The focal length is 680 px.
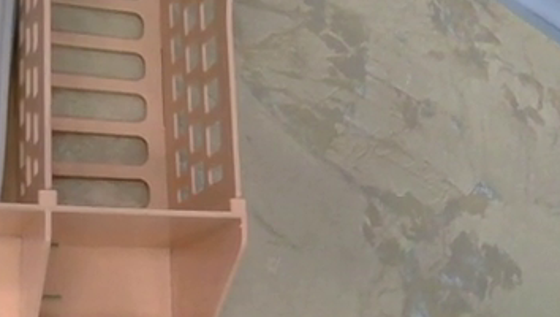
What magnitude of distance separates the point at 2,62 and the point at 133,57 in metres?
0.10

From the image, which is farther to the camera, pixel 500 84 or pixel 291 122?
pixel 500 84

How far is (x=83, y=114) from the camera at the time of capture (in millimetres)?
353

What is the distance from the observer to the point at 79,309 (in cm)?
32.4

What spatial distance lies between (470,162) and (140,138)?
231 mm

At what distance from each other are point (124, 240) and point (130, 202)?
4.0cm

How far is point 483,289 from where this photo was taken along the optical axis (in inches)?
18.00

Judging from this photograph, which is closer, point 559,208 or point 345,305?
point 345,305

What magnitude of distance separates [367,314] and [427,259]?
0.193 ft

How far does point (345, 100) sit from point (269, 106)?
5.4 cm

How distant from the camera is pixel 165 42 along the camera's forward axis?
37.4cm

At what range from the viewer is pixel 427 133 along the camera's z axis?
467 mm

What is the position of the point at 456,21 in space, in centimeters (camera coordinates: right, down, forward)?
(11.8, -9.2, 50.5)

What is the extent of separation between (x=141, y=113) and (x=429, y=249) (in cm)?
20.2

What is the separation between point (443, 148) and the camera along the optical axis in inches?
18.50

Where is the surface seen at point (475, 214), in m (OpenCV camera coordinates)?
(0.126, 0.038, 0.469)

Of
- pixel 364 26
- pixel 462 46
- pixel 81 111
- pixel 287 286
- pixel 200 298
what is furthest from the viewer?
pixel 462 46

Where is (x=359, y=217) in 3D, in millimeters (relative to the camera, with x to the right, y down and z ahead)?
(47, 37, 424)

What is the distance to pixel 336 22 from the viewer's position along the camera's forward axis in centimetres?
45.3

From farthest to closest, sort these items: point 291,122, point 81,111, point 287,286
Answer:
point 291,122
point 287,286
point 81,111

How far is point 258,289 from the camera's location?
379 millimetres

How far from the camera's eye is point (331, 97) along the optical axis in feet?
1.43

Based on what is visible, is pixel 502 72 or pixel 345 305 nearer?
pixel 345 305
